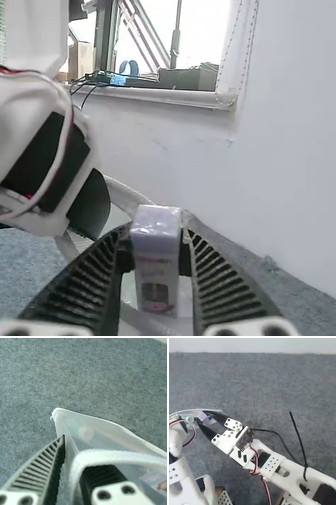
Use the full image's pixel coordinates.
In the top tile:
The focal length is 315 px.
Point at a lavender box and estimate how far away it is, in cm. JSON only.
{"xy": [156, 274], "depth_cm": 12.5}
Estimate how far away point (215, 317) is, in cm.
8.3
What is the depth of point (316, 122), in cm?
47.8
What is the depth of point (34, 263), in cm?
44.6
